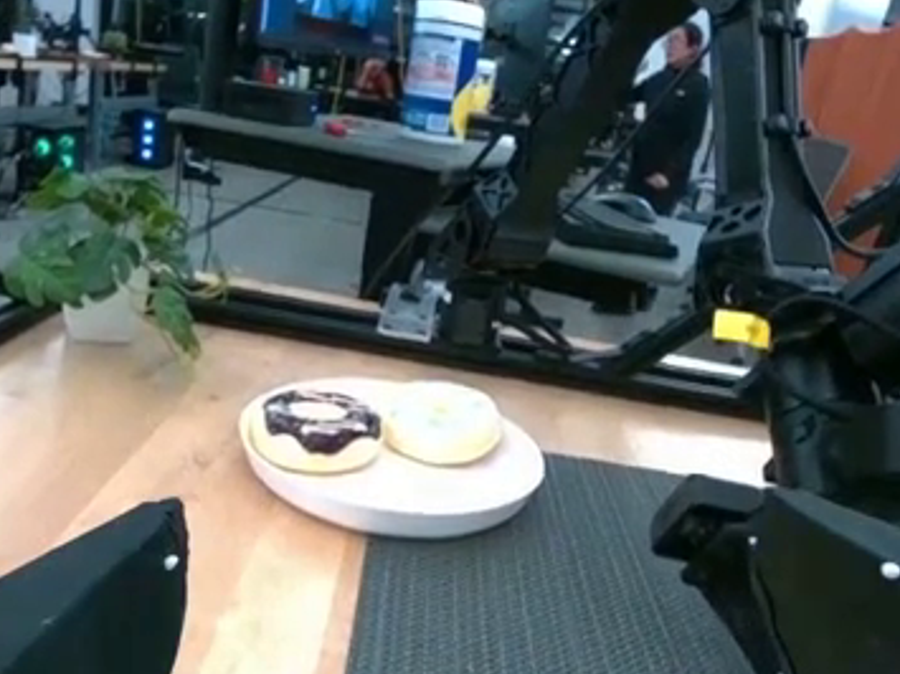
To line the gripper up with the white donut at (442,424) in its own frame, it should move 2.3 centimetres to the right and 15.9 centimetres down.
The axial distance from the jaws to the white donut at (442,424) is 39.3 centimetres.
